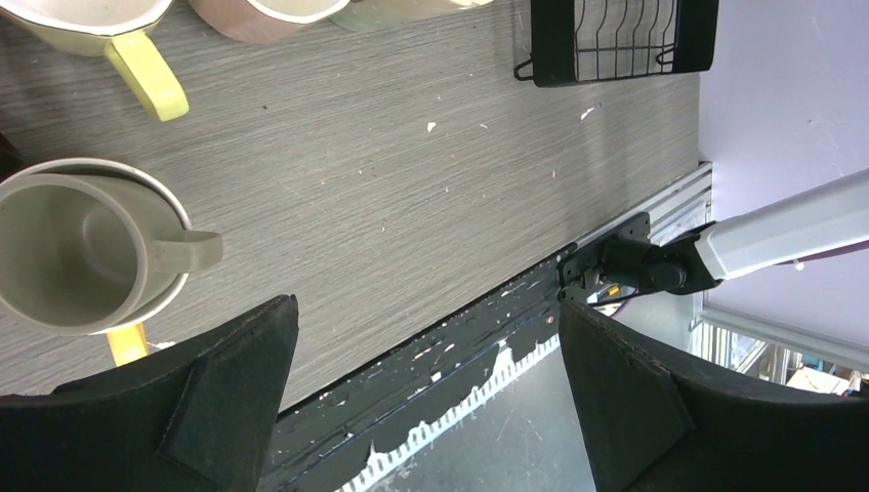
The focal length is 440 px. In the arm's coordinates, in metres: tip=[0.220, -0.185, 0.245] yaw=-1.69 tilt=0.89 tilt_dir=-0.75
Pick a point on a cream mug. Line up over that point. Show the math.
Cream mug: at (97, 245)
Where the gripper would land: (247, 224)
Error right in the picture ≈ -0.090 m
Error up in the picture ≈ 0.005 m (measured in the arm's xy plane; from this camera angle, the point appears below the landing spot)
Picture right, in the arm's axes = (cos(yaw), sin(yaw)) = (cos(-1.69), sin(-1.69)) = (-0.119, -0.993)
Picture up, in the arm's axes = (-sin(yaw), cos(yaw)) = (0.993, -0.119)
Move = error right × picture right + error up × picture up = -0.090 × (-0.119, -0.993) + 0.005 × (0.993, -0.119) = (0.016, 0.089) m
New position = tip + move = (0.220, -0.185) + (0.016, 0.089) = (0.236, -0.096) m
Distance to move = √(0.016² + 0.089²) = 0.090 m
Already lined up (within 0.02 m)? 0.090 ≥ 0.02, so no
